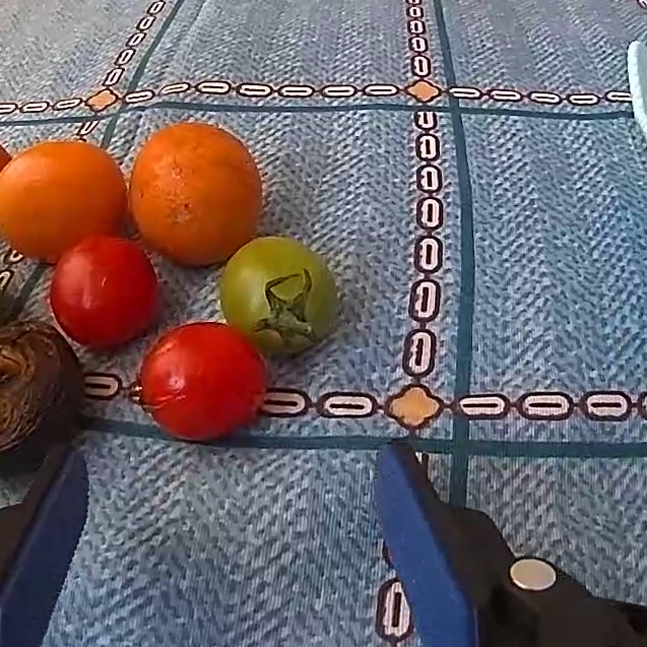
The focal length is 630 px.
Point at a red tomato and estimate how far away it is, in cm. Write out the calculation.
Location: (199, 373)
Edges: (157, 420), (249, 342)
Span in pixels = √((249 - 157)² + (420 - 342)²) = 121 px
Actual span ≈ 2.7 cm
Distance from the camera = focal length × actual span / span in pixels = 630 × 2.7 / 121 = 14.1 cm
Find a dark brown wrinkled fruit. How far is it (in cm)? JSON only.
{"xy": [8, 391], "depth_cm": 13.9}
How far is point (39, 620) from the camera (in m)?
0.08
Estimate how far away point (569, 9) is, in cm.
25.2
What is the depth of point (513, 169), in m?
0.19
